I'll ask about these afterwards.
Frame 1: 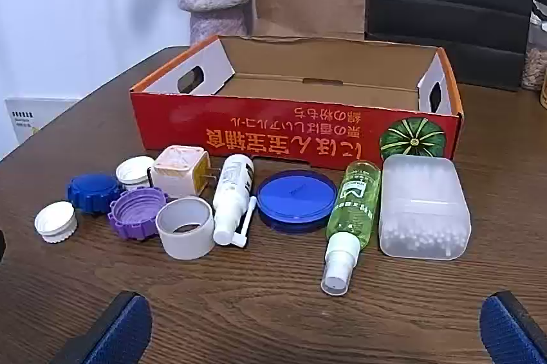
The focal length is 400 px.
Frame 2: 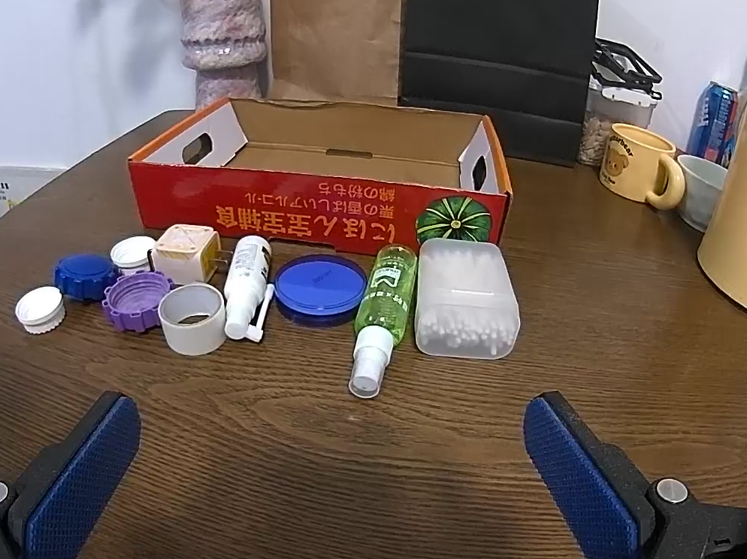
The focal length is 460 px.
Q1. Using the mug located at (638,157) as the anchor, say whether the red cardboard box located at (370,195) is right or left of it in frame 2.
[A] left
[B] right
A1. [A]

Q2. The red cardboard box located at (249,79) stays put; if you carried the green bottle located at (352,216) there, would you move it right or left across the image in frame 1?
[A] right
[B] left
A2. [B]

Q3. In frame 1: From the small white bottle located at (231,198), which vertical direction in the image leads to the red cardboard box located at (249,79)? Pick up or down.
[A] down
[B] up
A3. [B]

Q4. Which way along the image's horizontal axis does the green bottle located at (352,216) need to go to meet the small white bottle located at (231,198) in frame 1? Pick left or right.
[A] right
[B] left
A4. [B]

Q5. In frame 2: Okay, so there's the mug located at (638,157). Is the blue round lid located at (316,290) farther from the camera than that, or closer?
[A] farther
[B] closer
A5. [B]

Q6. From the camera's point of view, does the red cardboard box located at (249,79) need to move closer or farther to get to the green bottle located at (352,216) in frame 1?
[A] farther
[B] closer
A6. [B]

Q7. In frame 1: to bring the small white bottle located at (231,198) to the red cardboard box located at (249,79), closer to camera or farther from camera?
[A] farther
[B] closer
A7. [A]

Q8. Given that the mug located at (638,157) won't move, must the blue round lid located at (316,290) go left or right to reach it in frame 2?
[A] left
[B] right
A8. [B]

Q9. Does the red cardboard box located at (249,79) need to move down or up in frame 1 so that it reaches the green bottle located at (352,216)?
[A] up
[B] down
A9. [B]

